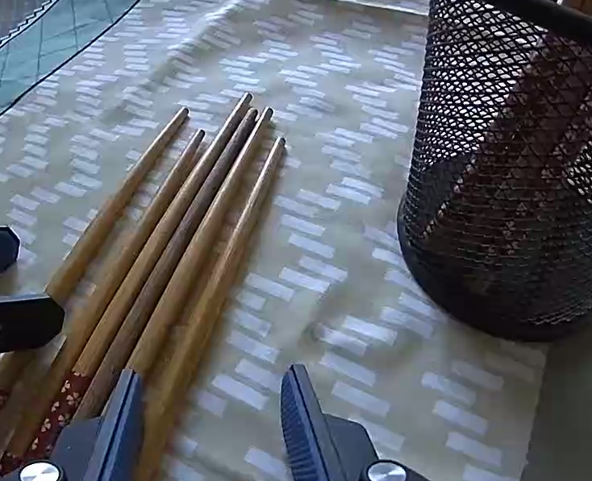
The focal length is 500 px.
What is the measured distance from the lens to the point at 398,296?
150mm

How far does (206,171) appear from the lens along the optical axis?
0.19m

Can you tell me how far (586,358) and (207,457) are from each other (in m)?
0.12

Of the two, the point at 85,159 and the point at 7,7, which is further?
the point at 7,7

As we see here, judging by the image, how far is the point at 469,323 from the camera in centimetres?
14.3

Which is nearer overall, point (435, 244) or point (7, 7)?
point (435, 244)

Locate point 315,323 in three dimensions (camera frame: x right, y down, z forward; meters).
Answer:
(0.006, 0.024, 0.145)

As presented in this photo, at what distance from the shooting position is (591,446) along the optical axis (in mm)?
114

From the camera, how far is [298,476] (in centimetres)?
9.6

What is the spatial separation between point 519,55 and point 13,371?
15.6cm

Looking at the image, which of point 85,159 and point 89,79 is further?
point 89,79

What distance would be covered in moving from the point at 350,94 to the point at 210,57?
0.265 ft

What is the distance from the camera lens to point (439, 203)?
135mm

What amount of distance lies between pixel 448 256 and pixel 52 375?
0.12m

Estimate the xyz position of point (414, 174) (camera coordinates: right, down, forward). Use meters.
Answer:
(0.036, -0.020, 0.145)

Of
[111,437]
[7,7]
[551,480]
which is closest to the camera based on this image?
[111,437]

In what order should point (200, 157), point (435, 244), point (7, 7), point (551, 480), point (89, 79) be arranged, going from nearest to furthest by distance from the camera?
point (551, 480)
point (435, 244)
point (200, 157)
point (89, 79)
point (7, 7)

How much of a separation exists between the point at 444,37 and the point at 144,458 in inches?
5.01

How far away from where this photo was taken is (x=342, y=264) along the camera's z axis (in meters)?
0.16

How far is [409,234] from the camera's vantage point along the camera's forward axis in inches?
6.23

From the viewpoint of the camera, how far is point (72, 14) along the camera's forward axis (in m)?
0.31

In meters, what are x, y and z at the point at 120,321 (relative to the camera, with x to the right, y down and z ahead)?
(-0.052, 0.024, 0.140)

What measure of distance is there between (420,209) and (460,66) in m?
0.05
